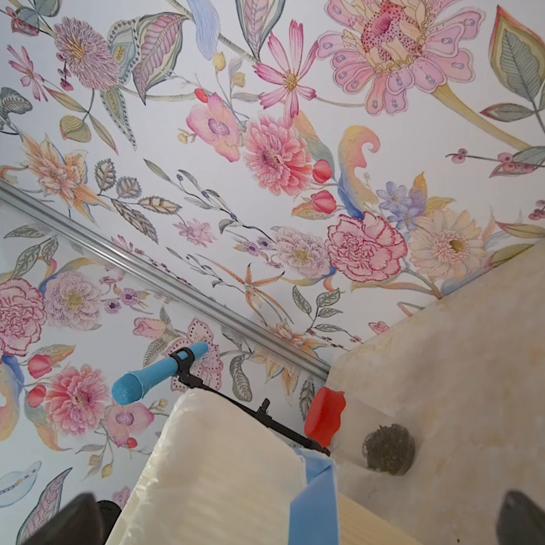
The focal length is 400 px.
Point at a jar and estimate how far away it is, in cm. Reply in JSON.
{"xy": [362, 435], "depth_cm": 53.1}
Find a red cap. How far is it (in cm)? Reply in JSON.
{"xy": [321, 425], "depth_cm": 52.2}
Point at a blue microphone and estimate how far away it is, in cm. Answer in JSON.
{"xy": [133, 386], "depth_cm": 67.0}
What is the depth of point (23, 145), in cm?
78.5
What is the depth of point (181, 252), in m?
0.868
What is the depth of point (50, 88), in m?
0.628
